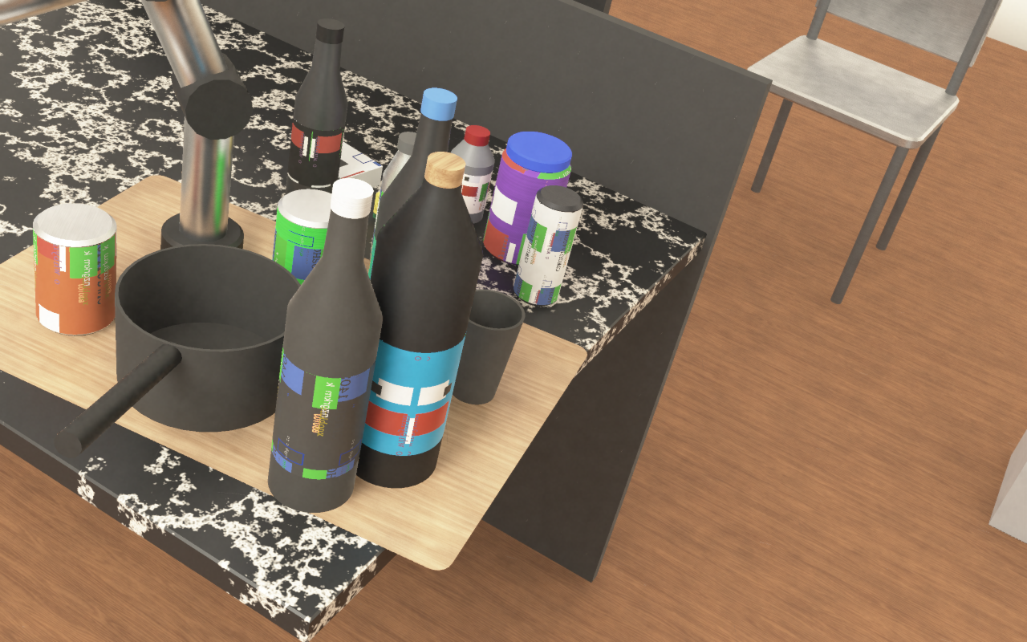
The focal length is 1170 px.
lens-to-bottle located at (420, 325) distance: 0.947 metres.
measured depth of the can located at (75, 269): 1.082 metres.
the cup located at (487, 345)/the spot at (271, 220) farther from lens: The spot at (271, 220).
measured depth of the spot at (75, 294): 1.098 metres.
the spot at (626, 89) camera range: 1.537 metres.
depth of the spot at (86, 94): 1.528 metres.
